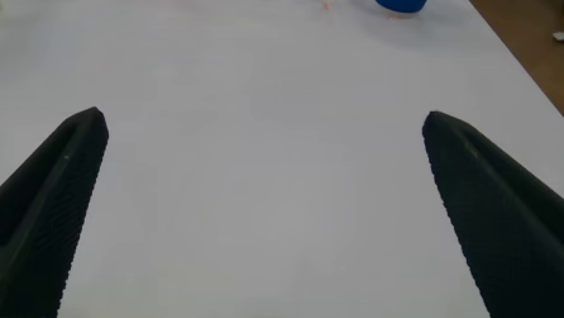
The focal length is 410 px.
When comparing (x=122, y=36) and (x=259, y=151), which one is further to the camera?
(x=122, y=36)

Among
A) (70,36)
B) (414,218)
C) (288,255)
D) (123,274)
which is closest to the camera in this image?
(123,274)

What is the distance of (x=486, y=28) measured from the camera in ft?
1.658

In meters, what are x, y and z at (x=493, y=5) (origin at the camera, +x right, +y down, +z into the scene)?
(1.148, -0.839, 2.342)

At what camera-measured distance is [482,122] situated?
0.376 m

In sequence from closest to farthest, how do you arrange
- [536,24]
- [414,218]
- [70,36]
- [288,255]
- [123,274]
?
1. [123,274]
2. [288,255]
3. [414,218]
4. [70,36]
5. [536,24]

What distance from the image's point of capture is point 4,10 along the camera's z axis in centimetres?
38.9

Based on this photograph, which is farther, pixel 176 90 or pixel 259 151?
pixel 176 90

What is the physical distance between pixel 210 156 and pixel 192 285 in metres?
0.100

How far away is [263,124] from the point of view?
330mm

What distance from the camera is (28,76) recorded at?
324mm

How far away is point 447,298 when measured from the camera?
0.829ft

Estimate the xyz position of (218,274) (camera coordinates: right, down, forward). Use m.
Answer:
(-0.037, 0.066, 0.236)

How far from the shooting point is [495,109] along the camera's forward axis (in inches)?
15.43

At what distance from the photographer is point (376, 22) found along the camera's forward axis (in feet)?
1.580

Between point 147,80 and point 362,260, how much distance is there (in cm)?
22.8

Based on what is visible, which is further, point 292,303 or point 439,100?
point 439,100

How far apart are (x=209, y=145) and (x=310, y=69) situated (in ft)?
0.466

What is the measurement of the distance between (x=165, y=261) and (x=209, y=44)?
0.239 m

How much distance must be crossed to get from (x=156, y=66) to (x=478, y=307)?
303 mm

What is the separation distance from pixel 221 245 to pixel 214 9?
11.90 inches

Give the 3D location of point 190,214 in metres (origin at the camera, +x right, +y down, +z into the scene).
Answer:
(-0.059, 0.036, 0.260)

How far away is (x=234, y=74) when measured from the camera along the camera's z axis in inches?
14.64
